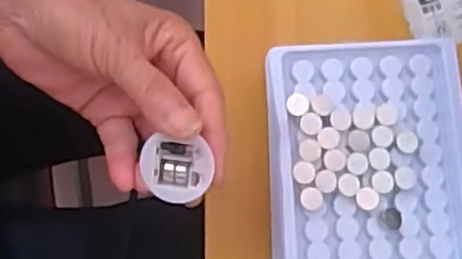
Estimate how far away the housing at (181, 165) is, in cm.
30.7
